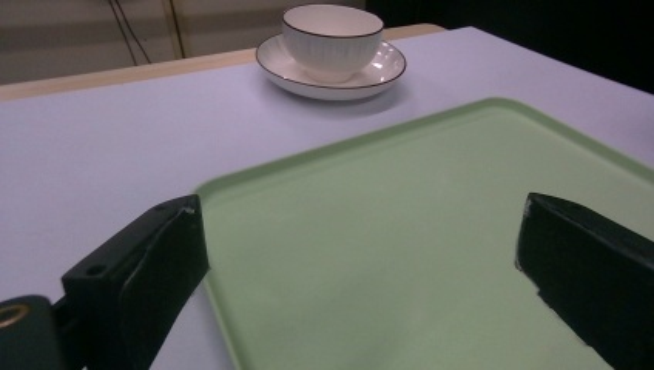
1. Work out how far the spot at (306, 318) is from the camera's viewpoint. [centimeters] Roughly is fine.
Roughly 19 centimeters.
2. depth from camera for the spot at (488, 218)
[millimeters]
259 millimeters, roughly.
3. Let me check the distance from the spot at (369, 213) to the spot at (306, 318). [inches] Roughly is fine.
~4 inches
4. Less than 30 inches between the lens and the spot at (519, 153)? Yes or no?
yes
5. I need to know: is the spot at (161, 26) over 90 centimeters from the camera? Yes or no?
yes
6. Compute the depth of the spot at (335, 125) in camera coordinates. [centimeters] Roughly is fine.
About 35 centimeters.
